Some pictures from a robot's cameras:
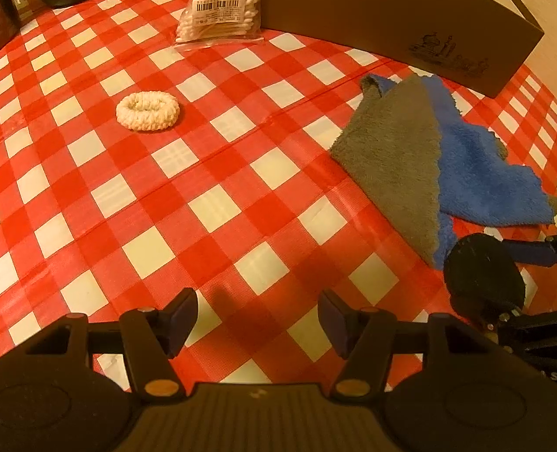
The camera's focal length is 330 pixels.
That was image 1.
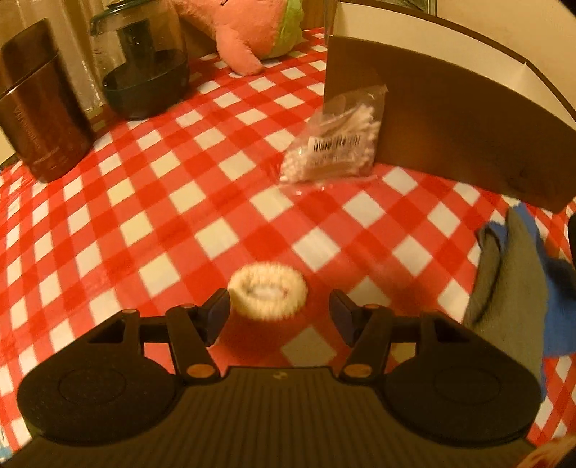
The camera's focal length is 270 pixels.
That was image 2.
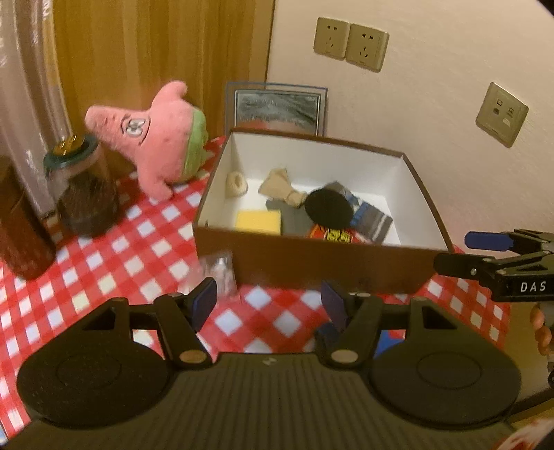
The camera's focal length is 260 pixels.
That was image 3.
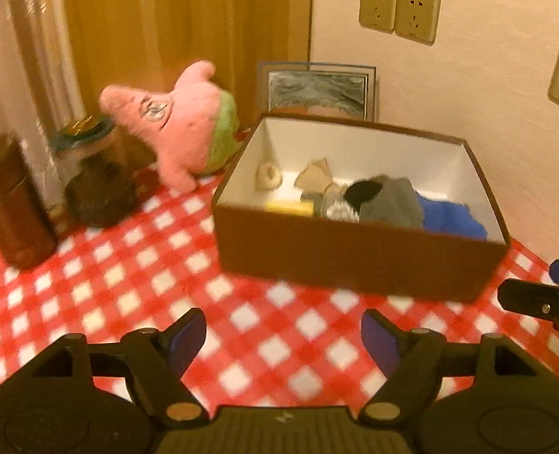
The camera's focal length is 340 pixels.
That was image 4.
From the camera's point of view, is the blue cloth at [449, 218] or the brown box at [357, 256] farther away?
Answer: blue cloth
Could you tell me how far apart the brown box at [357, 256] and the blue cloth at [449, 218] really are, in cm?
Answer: 16.1
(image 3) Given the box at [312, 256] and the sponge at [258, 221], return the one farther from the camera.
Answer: sponge
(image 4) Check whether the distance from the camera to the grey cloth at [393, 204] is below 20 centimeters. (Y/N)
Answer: N
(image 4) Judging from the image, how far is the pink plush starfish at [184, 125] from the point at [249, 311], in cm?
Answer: 30.0
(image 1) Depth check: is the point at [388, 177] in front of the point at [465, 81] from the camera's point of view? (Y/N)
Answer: Y
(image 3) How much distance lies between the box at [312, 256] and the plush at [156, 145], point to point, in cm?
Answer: 31.0
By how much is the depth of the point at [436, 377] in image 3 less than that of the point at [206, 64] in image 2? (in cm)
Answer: 32.1
